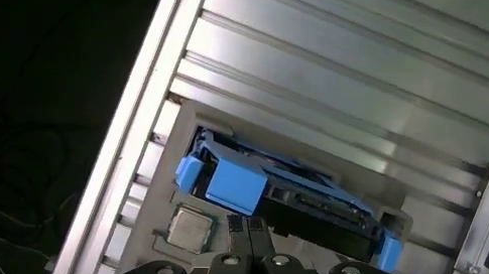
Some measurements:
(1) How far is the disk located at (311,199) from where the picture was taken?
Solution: 20.7 centimetres
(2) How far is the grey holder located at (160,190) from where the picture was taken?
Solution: 34.8 centimetres
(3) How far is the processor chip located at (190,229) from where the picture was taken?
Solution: 33.7 centimetres
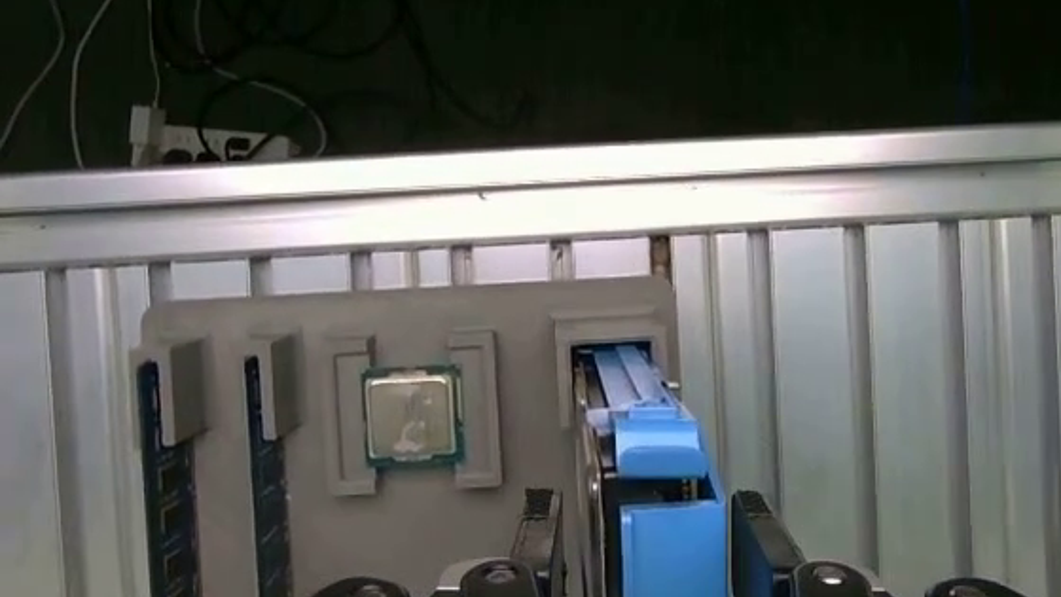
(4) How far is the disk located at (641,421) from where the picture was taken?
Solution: 16.4 centimetres
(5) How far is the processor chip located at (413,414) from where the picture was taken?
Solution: 27.8 centimetres
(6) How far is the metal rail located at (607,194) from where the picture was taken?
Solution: 30.2 centimetres
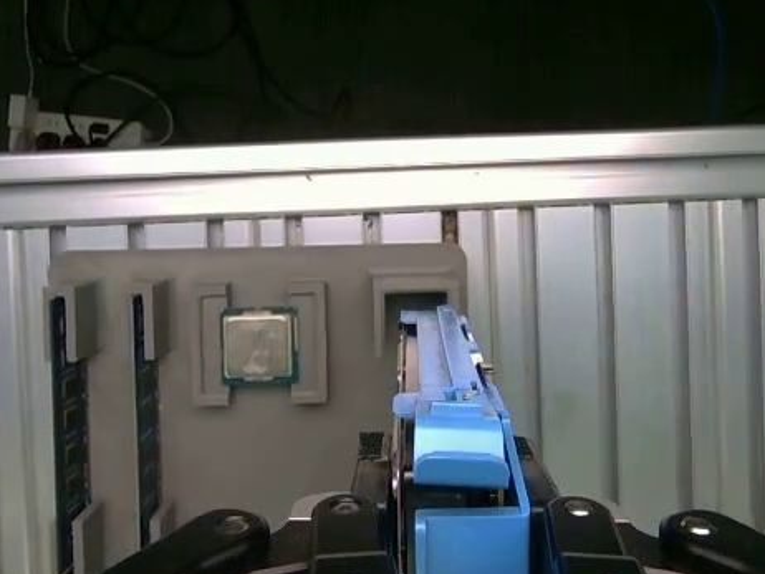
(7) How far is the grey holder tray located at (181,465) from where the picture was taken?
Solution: 32.3 centimetres
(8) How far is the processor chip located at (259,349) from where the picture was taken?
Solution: 31.3 centimetres
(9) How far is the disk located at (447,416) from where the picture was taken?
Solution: 13.5 centimetres
